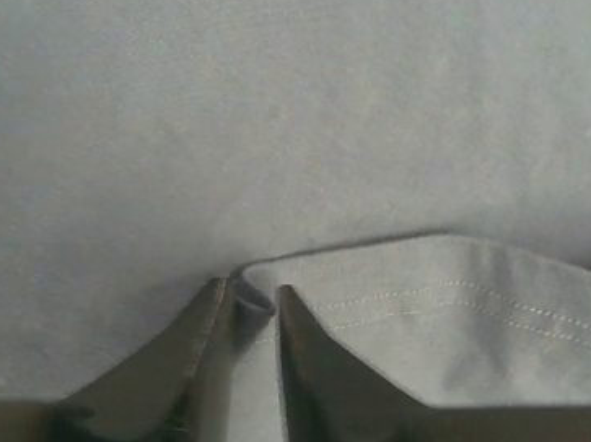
Prompt: closer one? the spot at (349, 156) / the spot at (74, 109)
Response: the spot at (74, 109)

Prompt: How far into the scene is the spot at (544, 296), counting from the camera? Use inches.
Response: 6.8 inches

Prompt: What's the distance between the spot at (544, 296) and the spot at (349, 156)? Use inches.
Response: 2.6 inches

Prompt: In this picture, how far from the camera is the spot at (578, 181)? Use inches.
Response: 7.8 inches

